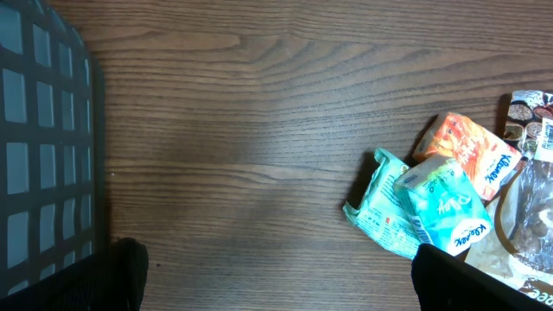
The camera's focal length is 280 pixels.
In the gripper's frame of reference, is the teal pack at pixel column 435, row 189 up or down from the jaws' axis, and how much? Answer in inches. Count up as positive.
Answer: -1.9
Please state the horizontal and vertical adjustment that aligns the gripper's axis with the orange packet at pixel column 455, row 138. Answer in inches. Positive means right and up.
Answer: 6.3, -0.9
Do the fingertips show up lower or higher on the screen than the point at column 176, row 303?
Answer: higher
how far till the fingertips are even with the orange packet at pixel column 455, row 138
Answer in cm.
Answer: 16.2
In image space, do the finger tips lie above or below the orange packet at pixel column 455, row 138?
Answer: below
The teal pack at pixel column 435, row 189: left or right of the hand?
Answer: right
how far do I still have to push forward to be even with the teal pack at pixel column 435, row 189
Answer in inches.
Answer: 4.5
